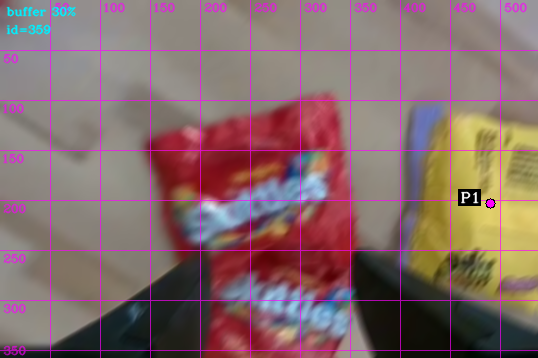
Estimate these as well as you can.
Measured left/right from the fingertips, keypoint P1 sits 8.0 centimeters right.
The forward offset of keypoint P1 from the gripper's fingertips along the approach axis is 4.0 centimeters.
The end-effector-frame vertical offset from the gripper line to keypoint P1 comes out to 0.6 centimeters up.
